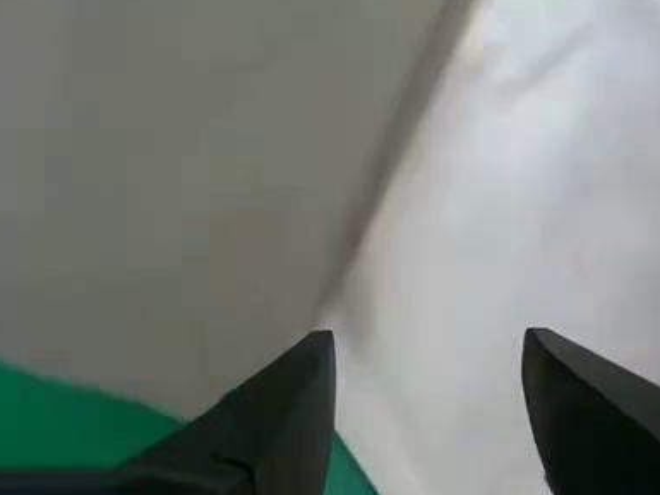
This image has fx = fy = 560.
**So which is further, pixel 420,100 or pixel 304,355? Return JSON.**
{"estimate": "pixel 420,100"}

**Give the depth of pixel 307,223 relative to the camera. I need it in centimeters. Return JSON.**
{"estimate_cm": 18.4}

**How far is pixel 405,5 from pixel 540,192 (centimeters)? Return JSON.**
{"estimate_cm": 8.1}

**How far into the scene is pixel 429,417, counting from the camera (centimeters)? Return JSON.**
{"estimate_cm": 18.5}

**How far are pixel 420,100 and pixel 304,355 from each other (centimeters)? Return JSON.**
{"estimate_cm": 12.7}

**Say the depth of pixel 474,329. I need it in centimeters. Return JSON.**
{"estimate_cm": 19.1}

